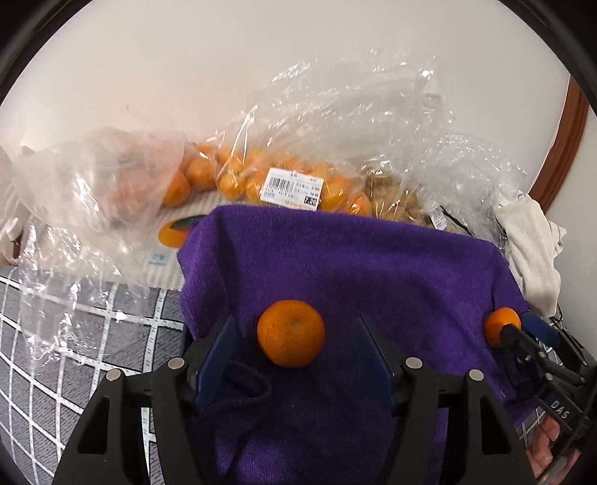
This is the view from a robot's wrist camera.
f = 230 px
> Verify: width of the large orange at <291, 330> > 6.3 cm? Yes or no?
no
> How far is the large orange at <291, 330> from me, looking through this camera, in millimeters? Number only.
118
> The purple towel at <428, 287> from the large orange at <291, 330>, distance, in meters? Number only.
0.148
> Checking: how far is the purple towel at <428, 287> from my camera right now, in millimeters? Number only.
190
